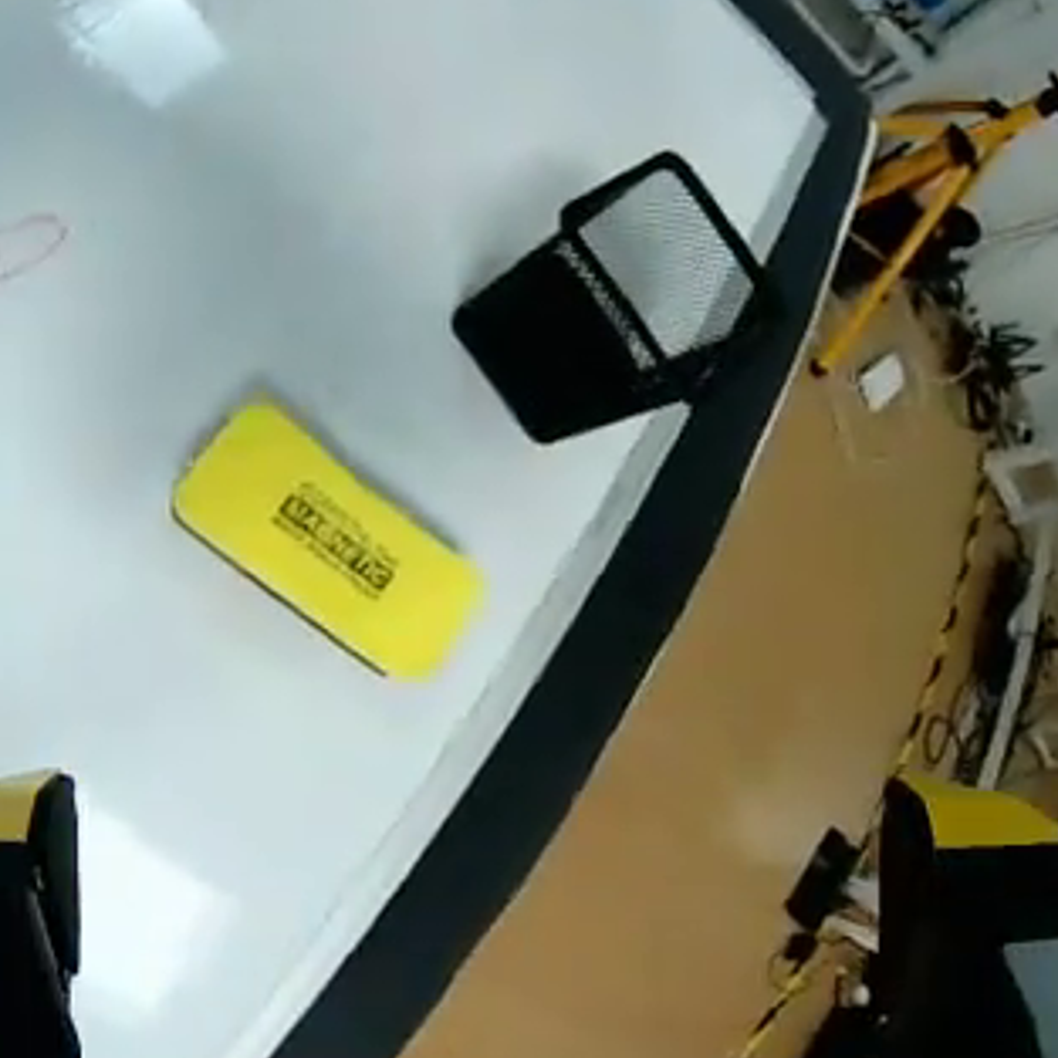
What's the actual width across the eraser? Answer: 2.0 in
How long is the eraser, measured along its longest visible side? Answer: 4.5 in
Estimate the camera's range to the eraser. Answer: 9.4 in
